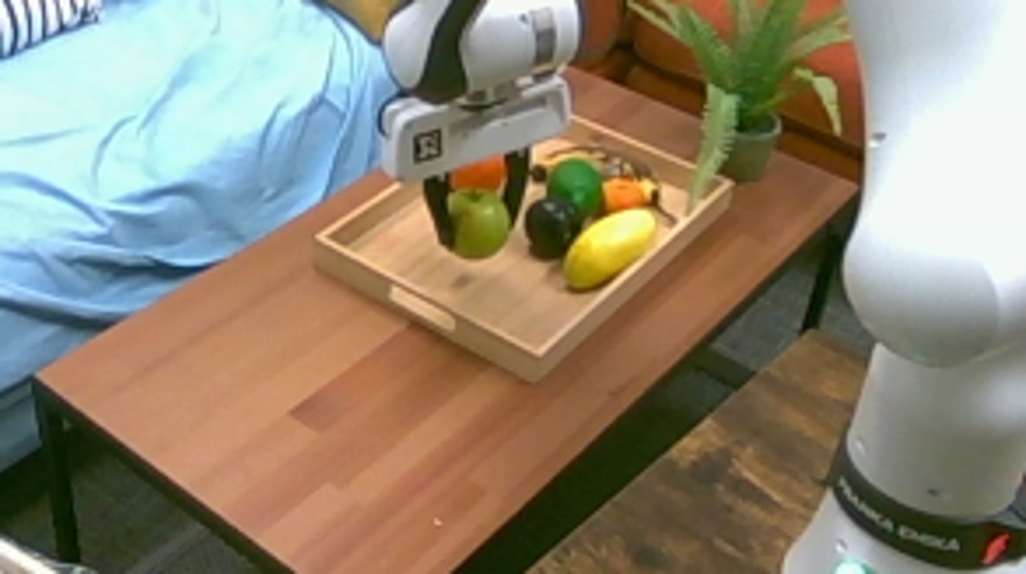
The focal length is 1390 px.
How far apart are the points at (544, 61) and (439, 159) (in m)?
0.185
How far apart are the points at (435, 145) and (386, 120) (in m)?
0.056
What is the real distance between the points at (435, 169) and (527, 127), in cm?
10.3
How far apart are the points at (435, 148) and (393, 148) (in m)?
0.043
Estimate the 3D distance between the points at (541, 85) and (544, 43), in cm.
16.1
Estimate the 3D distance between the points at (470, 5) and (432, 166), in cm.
27.8
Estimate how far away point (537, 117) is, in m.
1.377
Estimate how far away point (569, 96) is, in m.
1.374
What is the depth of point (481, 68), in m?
1.170
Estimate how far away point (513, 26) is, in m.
1.175
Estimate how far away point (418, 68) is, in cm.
117.0
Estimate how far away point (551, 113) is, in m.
1.382
